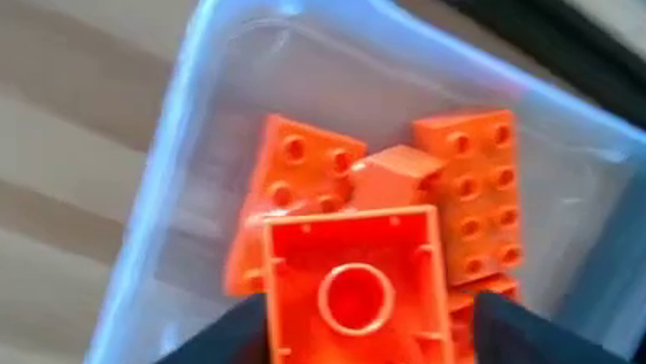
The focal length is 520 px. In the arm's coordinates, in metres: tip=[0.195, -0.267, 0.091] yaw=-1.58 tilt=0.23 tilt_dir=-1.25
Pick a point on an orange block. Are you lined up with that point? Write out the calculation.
Orange block: at (306, 158)
Going straight down, the gripper lands at: (379, 311)
Error right in the image ≈ -0.001 m
Error up in the image ≈ 0.020 m
Image right, in the arm's axes = (cos(yaw), sin(yaw)) = (cos(-1.58), sin(-1.58)) = (-0.009, -1.000)
Image up, in the arm's axes = (-sin(yaw), cos(yaw)) = (1.000, -0.009)
Move = error right * image right + error up * image up = -0.001 * (-0.009, -1.000) + 0.020 * (1.000, -0.009) = (0.020, 0.001) m
Goal = tip + move = (0.195, -0.267) + (0.020, 0.001) = (0.215, -0.266) m
Length of the move = sqrt(0.020^2 + 0.001^2) = 0.02002 m
Lined up (within 0.02 m)? 0.02002 >= 0.02, so no
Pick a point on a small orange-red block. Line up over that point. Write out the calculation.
Small orange-red block: at (471, 140)
Going straight down, the gripper lands at: (379, 311)
Error right in the image ≈ 0.058 m
Error up in the image ≈ 0.025 m
Image right, in the arm's axes = (cos(yaw), sin(yaw)) = (cos(-1.58), sin(-1.58)) = (-0.009, -1.000)
Image up, in the arm's axes = (-sin(yaw), cos(yaw)) = (1.000, -0.009)
Move = error right * image right + error up * image up = 0.058 * (-0.009, -1.000) + 0.025 * (1.000, -0.009) = (0.024, -0.058) m
Goal = tip + move = (0.195, -0.267) + (0.024, -0.058) = (0.219, -0.325) m
Length of the move = sqrt(0.024^2 + (-0.058)^2) = 0.063 m
Lined up before moving (within 0.02 m)? 0.063 >= 0.02, so no
